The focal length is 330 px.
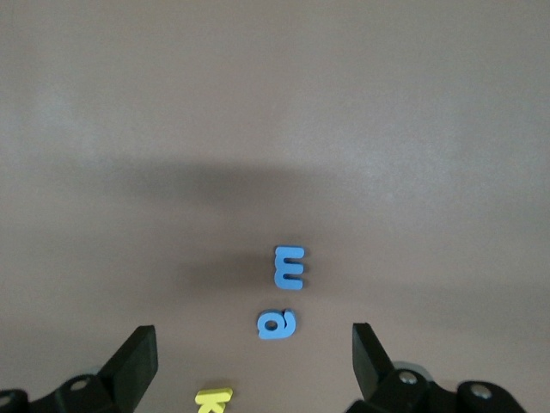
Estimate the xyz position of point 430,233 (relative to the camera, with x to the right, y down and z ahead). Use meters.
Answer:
(0.126, 0.021, 0.271)

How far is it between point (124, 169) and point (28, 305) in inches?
6.55

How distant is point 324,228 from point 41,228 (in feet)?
0.854

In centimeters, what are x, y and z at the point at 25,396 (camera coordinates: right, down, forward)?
(-7.6, 5.7, 10.0)

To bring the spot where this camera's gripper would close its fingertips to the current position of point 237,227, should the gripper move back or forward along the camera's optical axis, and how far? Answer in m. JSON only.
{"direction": "forward", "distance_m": 0.124}

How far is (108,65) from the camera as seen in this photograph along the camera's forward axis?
28.3 centimetres

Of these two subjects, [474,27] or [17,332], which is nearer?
[474,27]

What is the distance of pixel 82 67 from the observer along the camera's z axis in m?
0.286

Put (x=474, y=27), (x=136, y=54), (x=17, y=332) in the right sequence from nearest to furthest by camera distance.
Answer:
1. (x=474, y=27)
2. (x=136, y=54)
3. (x=17, y=332)

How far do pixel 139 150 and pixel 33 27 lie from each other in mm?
141

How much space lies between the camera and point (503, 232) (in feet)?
0.870

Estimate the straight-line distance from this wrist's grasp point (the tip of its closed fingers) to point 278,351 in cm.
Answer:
15.0

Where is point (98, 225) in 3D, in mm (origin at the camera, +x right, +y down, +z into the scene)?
(-162, 16, 301)

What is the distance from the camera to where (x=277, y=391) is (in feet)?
0.985

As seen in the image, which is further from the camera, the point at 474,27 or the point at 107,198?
the point at 107,198

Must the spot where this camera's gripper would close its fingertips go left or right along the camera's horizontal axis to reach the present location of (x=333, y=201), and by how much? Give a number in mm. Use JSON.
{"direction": "right", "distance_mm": 57}

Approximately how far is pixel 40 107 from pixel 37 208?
9.2cm

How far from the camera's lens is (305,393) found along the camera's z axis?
29.8cm

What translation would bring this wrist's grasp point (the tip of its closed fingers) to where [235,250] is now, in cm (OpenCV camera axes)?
(-2.6, -2.2, 12.7)

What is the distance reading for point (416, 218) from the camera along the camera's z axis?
271 millimetres

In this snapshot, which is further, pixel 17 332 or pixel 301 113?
pixel 17 332

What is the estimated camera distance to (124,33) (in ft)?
0.915

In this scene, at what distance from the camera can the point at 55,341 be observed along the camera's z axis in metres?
0.318

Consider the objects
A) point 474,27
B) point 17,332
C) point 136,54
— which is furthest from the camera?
point 17,332

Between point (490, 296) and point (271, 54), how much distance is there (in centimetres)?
26.7

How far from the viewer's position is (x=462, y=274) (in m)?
0.272

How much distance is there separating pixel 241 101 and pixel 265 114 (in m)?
0.023
